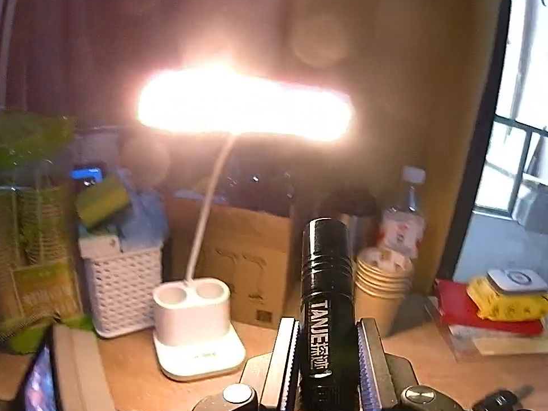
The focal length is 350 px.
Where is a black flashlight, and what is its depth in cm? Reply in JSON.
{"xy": [329, 357], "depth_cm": 10.9}
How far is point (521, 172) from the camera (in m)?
2.11
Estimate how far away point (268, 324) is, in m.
0.46
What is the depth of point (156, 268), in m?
0.39
